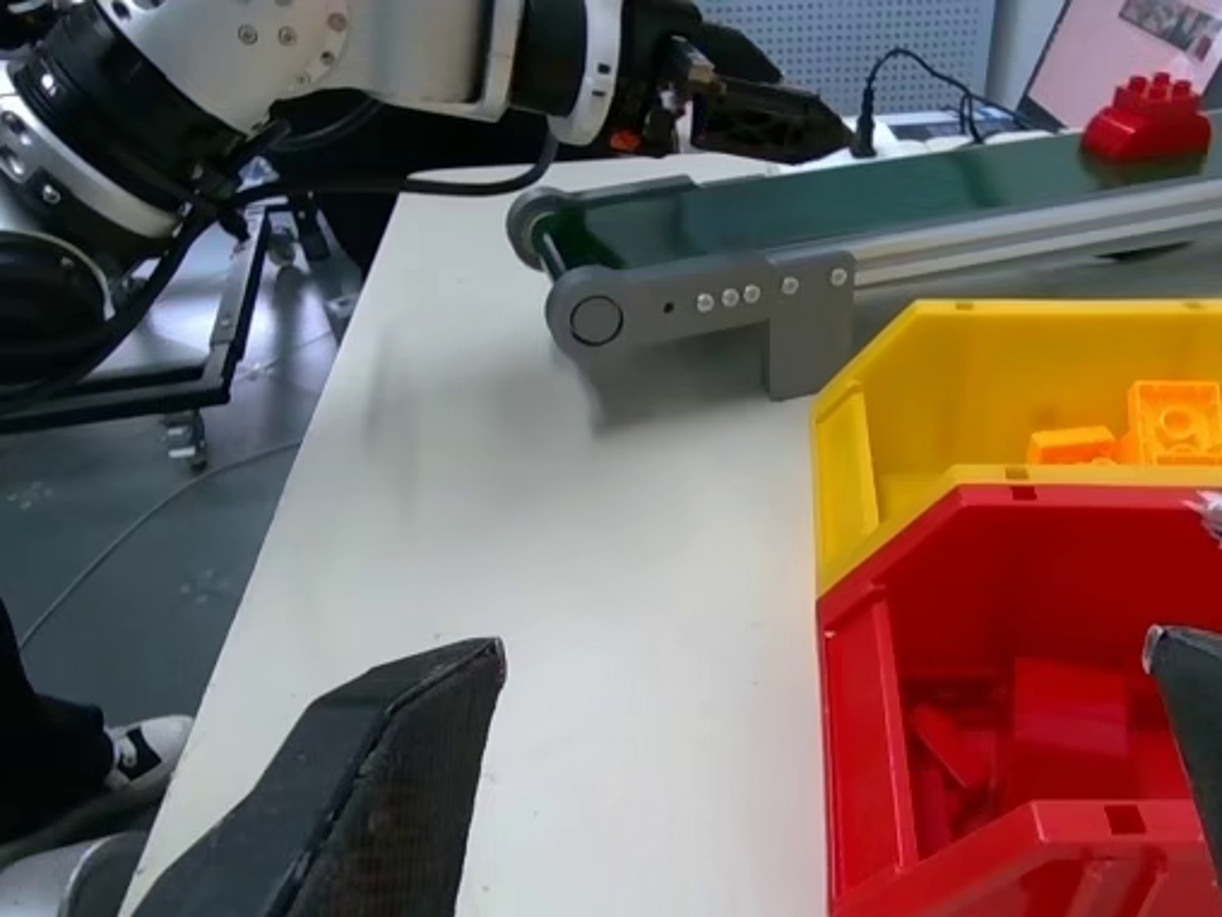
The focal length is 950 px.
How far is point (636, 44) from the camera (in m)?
0.372
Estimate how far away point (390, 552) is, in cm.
36.8
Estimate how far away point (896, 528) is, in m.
0.275
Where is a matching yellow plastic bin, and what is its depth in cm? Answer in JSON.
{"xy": [903, 395], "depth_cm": 36.9}
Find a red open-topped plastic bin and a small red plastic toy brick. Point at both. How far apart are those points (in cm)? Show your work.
Red open-topped plastic bin: pixel (936, 819), depth ~ 25.6 cm
Small red plastic toy brick: pixel (1143, 119), depth ~ 50.6 cm
Offset in the image plane ~ 35.5 cm
Depth offset = 50.6 - 25.6 = 25.0 cm
Straight-line distance = sqrt(offset in the image plane**2 + depth offset**2) = sqrt(35.5**2 + 25.0**2) = 43.4 cm
